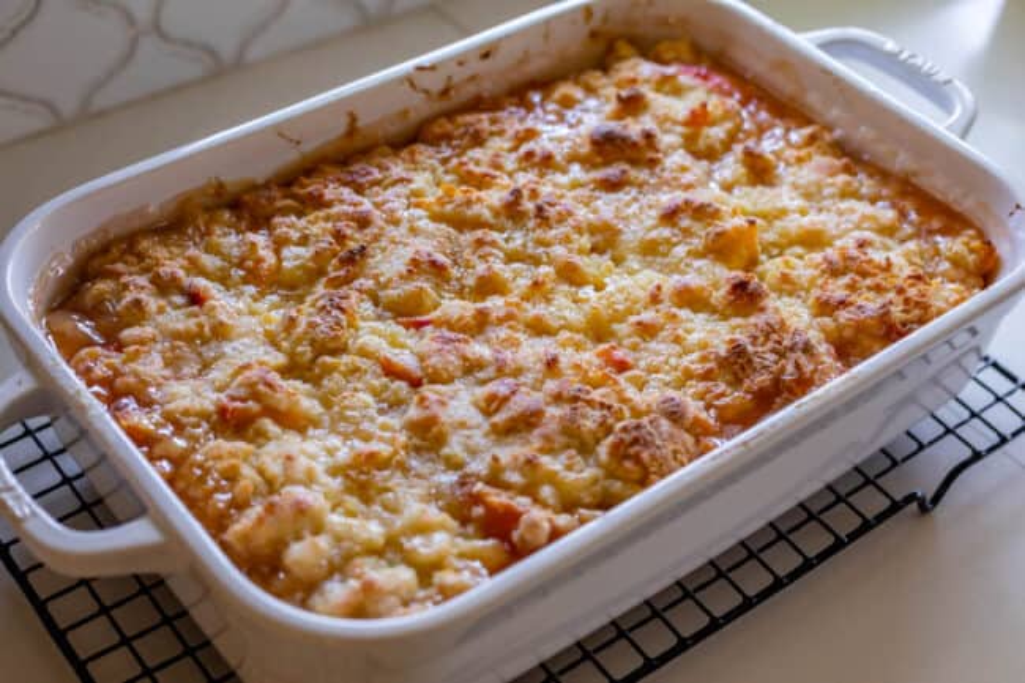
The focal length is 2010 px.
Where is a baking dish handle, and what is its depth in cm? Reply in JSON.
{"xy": [902, 71], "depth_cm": 78.1}
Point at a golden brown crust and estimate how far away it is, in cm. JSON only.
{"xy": [505, 325], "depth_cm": 68.4}
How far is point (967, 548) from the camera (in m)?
0.71
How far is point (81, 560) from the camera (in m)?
0.59
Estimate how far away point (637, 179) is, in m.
0.75
